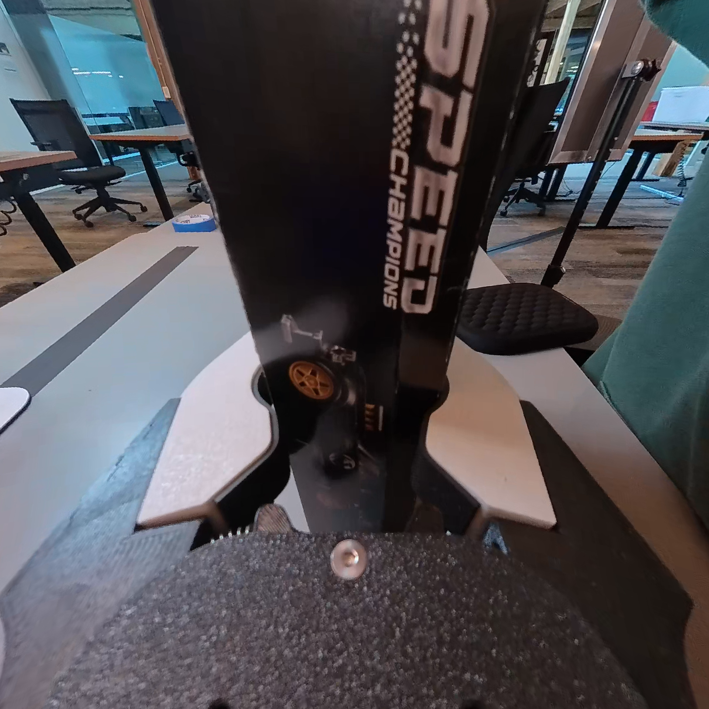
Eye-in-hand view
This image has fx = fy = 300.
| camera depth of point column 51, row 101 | 2796 mm |
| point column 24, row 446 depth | 252 mm |
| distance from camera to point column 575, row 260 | 2304 mm |
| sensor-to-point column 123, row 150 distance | 4848 mm |
